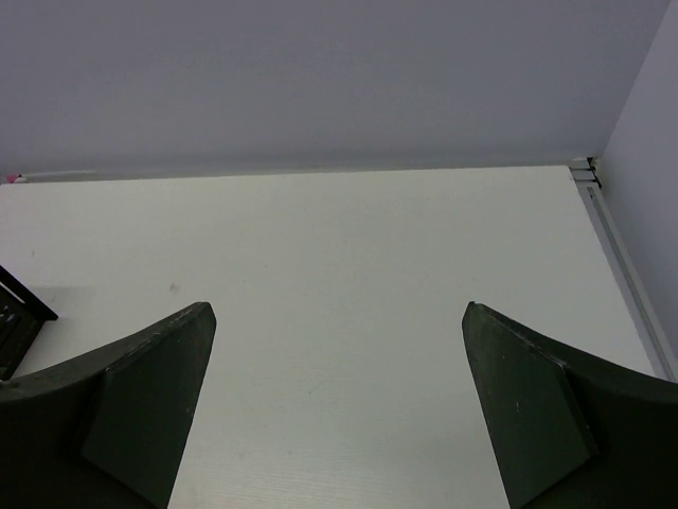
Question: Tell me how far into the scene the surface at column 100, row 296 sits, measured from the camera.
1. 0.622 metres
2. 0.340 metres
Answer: 1

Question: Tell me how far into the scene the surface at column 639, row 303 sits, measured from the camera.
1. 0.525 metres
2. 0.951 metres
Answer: 1

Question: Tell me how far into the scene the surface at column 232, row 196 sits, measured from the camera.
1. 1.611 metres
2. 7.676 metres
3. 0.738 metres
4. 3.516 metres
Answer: 3

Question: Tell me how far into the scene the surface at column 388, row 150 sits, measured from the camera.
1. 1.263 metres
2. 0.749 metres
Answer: 2

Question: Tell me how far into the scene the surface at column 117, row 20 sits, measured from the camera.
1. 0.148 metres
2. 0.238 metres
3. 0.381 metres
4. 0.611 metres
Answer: 4

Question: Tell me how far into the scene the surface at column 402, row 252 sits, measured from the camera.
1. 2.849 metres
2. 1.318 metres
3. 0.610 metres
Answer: 3

